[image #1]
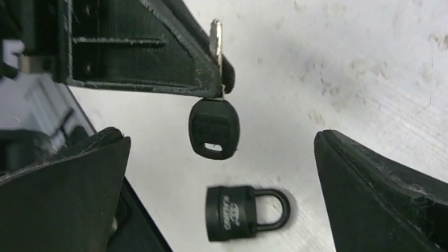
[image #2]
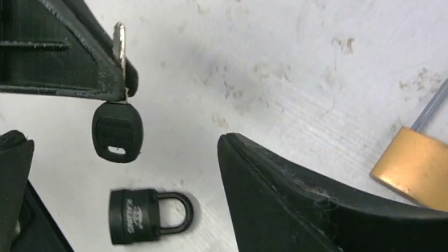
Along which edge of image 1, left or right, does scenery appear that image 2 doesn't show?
Left.
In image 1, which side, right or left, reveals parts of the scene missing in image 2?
Left.
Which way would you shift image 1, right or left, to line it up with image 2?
Left.
